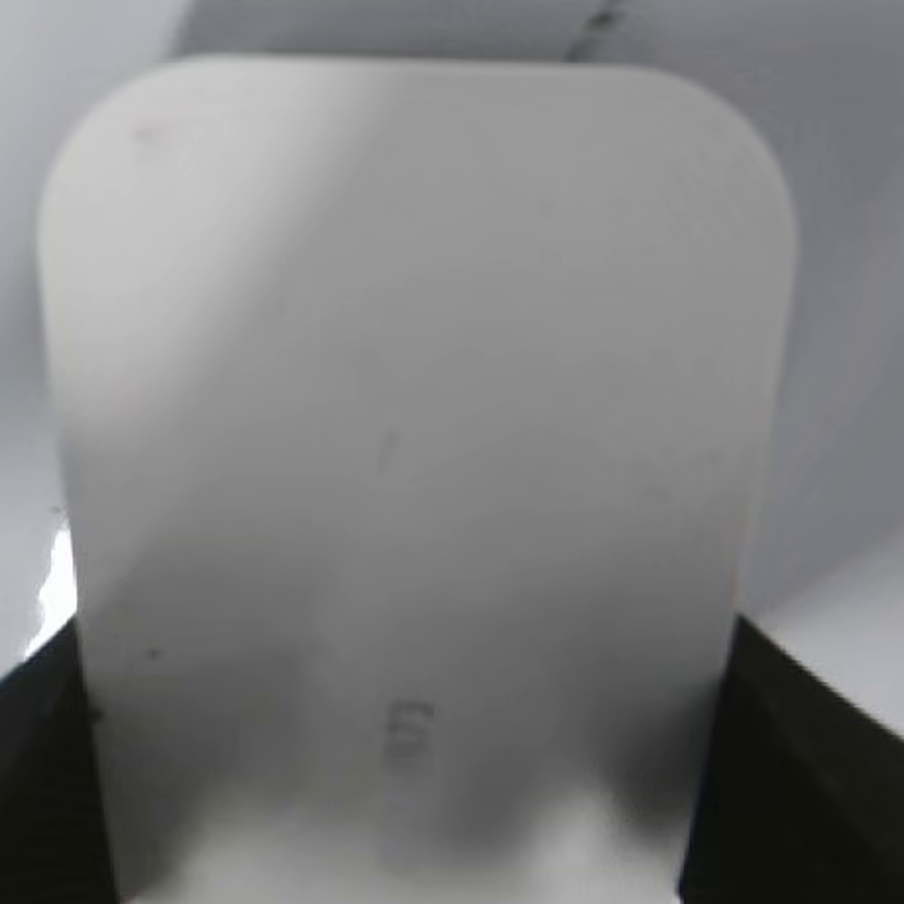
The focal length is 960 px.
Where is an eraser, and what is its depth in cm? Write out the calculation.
Location: (403, 494)
Endpoints: (67, 499), (749, 499)
Span in pixels = 749 - 67 = 682 px
Physical span ≈ 5.9 cm
Depth = focal length · physical span / span in pixels = 960 · 5.9 / 682 = 8.3 cm
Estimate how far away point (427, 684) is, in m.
0.088
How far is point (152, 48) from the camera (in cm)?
10.1
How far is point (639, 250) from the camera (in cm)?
7.5
